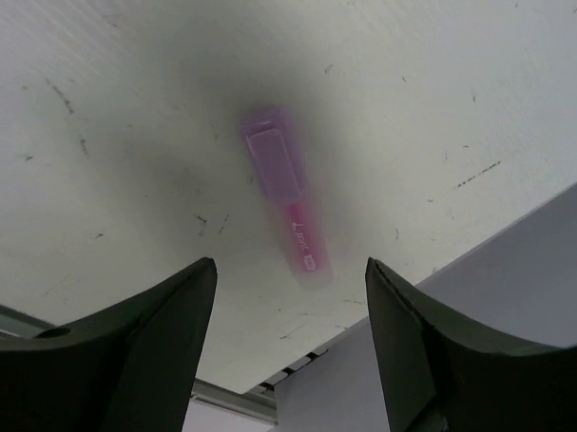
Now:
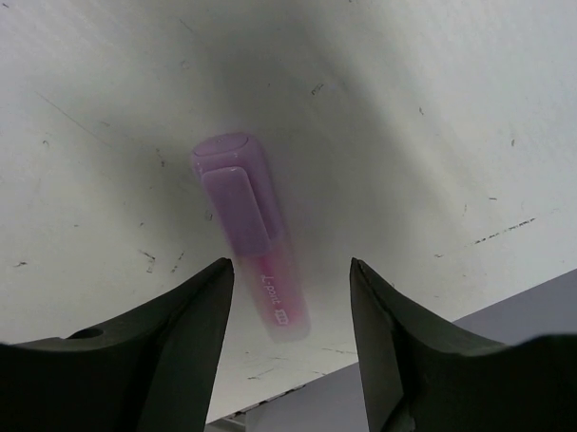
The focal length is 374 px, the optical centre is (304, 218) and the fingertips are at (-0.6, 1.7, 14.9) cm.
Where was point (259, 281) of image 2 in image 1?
[291, 229]
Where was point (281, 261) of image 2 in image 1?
[308, 210]
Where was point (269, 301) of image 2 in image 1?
[299, 247]
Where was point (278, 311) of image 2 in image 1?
[307, 257]
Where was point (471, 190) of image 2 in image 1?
[446, 140]
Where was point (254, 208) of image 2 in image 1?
[287, 161]
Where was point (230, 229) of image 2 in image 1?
[269, 181]
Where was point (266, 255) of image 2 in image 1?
[297, 204]
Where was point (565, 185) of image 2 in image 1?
[518, 130]
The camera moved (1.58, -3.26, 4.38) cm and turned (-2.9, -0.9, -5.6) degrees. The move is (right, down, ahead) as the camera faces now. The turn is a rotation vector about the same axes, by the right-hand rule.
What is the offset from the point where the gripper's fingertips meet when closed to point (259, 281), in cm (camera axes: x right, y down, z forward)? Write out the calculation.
Same point in image 1: (291, 229)
Lens distortion: small
Corrected for the turn = (291, 229) rotated by (2.9, 0.9, 5.6) degrees = (297, 209)
Disparity in y = 209 − 281 = -72 px
Pixels from centre = 209 − 218 = -9 px
Depth = (focal length × move down − pixels from centre × move ahead) / disparity = (374 × (-3.26) − (-9) × 4.38) / (-72) = (-1219.24 − (-39.42)) / (-72) = -1179.82 / (-72) = 16.4 cm
Right of the camera = (x − centre x) × depth / focal length = (259 − 304) × 16.4 / 374 = -2.0 cm
Down from the camera = (y − centre y) × depth / focal length = (281 − 218) × 16.4 / 374 = 2.8 cm
Offset = (right, down, depth) − fingertips = (-2.0, 2.8, 16.4) − (-0.6, 1.7, 14.9) = (-1.4, 1.1, 1.5) cm
Between the fingers? no
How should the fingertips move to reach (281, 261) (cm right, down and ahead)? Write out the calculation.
Same point in image 1: (308, 210)
Lens distortion: small
Corrected for the turn = (308, 210) rotated by (2.9, 0.9, 5.6) degrees = (316, 192)
Disparity in y = 192 − 261 = -69 px
Pixels from centre = 192 − 218 = -26 px
Depth = (focal length × move down − pixels from centre × move ahead) / disparity = (374 × (-3.26) − (-26) × 4.38) / (-69) = (-1219.24 − (-113.88)) / (-69) = -1105.36 / (-69) = 16.0 cm
Right of the camera = (x − centre x) × depth / focal length = (281 − 304) × 16.0 / 374 = -1.0 cm
Down from the camera = (y − centre y) × depth / focal length = (261 − 218) × 16.0 / 374 = 1.8 cm
Offset = (right, down, depth) − fingertips = (-1.0, 1.8, 16.0) − (-0.6, 1.7, 14.9) = (-0.4, 0.1, 1.1) cm
Between the fingers? maybe
